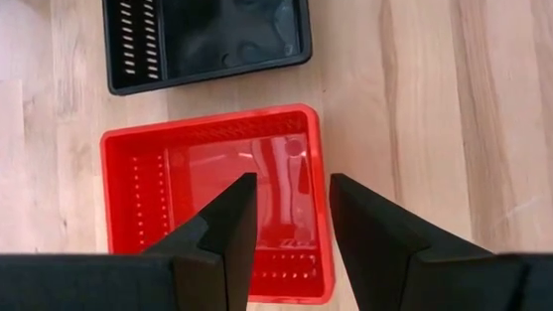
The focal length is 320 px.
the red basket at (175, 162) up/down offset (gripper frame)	Down: 58 mm.
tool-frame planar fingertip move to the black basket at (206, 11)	Left: 62 mm / up: 61 mm.
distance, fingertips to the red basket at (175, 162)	182 mm.
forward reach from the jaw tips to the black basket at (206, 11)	201 mm.
